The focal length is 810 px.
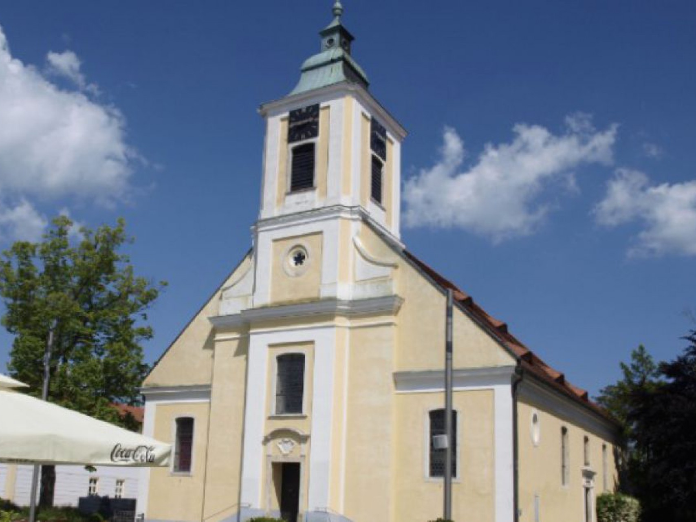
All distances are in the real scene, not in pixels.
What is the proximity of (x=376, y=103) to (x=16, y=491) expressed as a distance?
1340 inches

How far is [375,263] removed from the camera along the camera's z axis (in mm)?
25285

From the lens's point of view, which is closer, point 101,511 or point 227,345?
point 227,345

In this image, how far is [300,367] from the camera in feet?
83.2

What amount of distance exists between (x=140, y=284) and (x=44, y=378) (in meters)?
5.57

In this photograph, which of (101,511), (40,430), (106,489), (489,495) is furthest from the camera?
(106,489)

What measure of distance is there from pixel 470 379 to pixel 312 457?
5164 mm

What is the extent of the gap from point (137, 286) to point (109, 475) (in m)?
18.8

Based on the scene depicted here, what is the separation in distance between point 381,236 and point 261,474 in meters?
8.31

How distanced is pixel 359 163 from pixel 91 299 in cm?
1331

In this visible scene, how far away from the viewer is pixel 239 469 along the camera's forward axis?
2541cm

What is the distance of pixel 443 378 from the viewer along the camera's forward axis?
909 inches

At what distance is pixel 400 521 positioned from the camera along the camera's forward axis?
22.7 meters

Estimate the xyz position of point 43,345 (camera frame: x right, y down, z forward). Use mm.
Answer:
(-11805, 3286, 30708)

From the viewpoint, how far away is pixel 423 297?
24.2 m

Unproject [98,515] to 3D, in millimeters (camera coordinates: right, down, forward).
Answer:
(-6236, 6356, 19835)

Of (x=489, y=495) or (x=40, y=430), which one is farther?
(x=489, y=495)

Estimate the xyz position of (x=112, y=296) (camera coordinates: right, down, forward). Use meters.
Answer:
(-9.73, 1.48, 32.84)

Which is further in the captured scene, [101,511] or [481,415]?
[101,511]

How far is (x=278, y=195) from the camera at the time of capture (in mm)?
27521

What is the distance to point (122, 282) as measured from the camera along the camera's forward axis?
32860 mm

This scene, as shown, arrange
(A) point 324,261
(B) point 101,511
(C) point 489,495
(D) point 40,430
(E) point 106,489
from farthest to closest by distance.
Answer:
(E) point 106,489, (B) point 101,511, (A) point 324,261, (C) point 489,495, (D) point 40,430

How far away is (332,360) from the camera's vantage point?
80.0 feet
